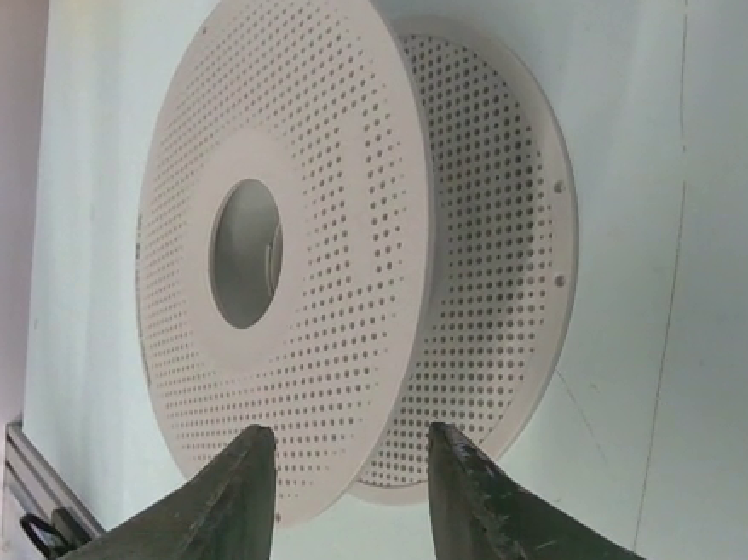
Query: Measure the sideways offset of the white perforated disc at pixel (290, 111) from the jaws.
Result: It's 2.0cm left.
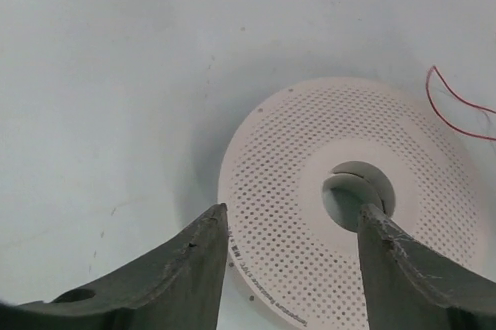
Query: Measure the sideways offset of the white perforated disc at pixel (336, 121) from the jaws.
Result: It's 3.2cm right.
